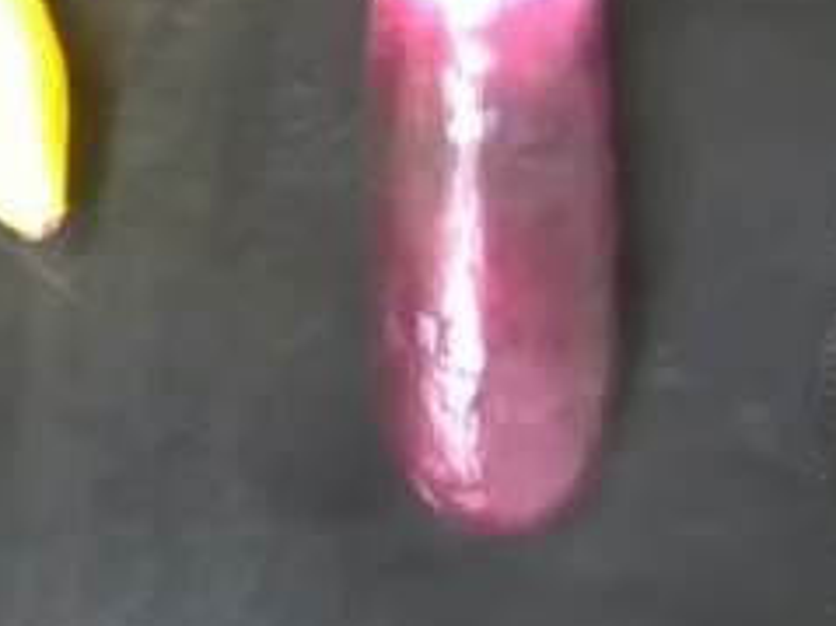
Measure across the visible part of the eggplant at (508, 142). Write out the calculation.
Physical size ~ 3.7 cm
Opposite edges: (372, 145), (607, 140)
Size in the image = sqrt((607 - 372)**2 + (145 - 140)**2) = 235 px
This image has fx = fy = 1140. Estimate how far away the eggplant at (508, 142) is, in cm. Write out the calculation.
Distance = focal length * physical size / size in the image = 1140 * 3.7 / 235 = 17.9 cm
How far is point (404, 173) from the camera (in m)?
0.181
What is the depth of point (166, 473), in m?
0.238
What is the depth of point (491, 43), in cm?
16.9
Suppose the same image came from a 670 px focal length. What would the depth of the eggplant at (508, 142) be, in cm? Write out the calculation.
Distance = focal length * physical size / size in the image = 670 * 3.7 / 235 = 10.5 cm
